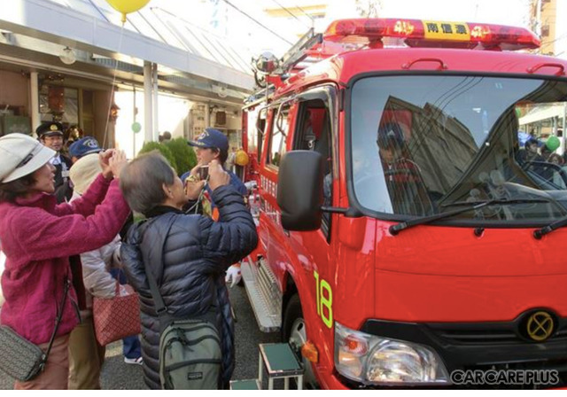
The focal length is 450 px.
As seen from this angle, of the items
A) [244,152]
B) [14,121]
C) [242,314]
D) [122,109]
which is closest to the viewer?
[242,314]

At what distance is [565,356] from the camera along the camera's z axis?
209 centimetres

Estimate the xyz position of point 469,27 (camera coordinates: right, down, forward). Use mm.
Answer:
(1220, -1122, 2969)

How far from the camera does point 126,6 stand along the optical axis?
4895mm

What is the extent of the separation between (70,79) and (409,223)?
12.0 meters

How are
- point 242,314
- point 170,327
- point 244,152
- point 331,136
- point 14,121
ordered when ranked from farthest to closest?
point 14,121 > point 244,152 > point 242,314 > point 331,136 > point 170,327

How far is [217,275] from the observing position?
216 cm

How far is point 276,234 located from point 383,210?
5.12 ft

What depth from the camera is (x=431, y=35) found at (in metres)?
2.90

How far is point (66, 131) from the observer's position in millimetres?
10750

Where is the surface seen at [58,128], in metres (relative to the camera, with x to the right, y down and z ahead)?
(-2.91, -0.91, 5.85)

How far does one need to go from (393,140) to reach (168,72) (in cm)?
1005

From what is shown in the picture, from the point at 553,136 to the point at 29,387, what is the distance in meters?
3.26

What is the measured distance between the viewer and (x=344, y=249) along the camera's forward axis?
7.02 ft

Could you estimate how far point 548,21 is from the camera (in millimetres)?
31125

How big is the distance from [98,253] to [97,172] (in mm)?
548

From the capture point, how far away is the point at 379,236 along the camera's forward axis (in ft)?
6.62

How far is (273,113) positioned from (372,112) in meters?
1.84

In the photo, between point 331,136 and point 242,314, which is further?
point 242,314

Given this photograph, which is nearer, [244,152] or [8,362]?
[8,362]

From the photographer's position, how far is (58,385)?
2.26m

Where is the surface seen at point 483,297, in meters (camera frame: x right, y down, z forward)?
(0.88, 0.43, 2.00)
